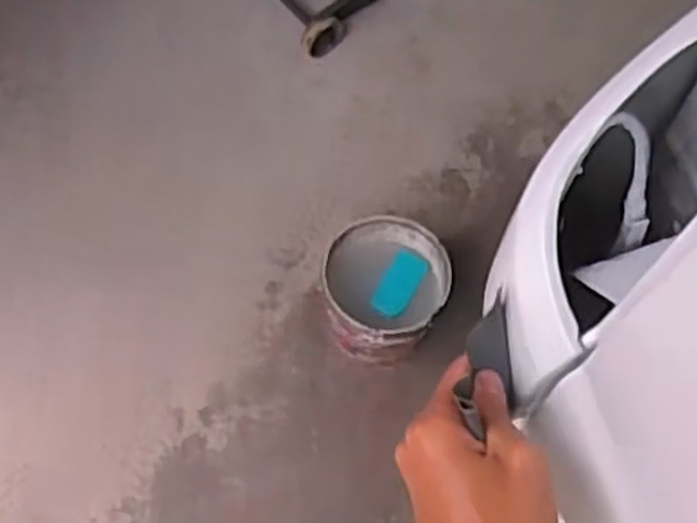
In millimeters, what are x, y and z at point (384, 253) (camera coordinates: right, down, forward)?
(59, -13, 1441)

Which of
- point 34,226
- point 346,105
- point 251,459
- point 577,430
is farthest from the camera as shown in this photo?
point 346,105

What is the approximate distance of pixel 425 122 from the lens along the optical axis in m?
1.790

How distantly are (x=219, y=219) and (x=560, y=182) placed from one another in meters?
1.272

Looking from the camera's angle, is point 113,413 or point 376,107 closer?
point 113,413

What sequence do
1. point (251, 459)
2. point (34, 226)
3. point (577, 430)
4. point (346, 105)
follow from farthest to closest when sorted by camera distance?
point (346, 105) → point (34, 226) → point (251, 459) → point (577, 430)

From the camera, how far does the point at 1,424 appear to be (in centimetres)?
146.5

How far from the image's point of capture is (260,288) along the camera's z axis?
1.582 meters

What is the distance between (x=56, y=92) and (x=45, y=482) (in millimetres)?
831

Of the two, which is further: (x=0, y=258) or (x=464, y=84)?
(x=464, y=84)

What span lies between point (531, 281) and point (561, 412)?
68 millimetres

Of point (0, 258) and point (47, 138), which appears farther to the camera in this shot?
point (47, 138)

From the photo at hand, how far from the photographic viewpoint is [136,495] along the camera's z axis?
142.1 centimetres

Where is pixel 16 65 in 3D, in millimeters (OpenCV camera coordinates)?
(-695, -412, 1801)

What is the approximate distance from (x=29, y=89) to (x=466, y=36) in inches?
36.55

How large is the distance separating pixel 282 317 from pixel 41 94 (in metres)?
0.739

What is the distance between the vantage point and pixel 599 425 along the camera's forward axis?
16.48 inches

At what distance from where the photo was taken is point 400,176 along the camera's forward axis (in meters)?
1.733

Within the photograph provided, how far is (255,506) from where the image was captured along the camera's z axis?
4.690 ft

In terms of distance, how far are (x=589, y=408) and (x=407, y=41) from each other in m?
1.516

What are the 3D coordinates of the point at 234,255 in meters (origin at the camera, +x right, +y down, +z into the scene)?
(-0.212, -0.010, 1.618)

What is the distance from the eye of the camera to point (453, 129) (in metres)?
1.778

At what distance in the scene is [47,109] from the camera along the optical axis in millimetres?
1805
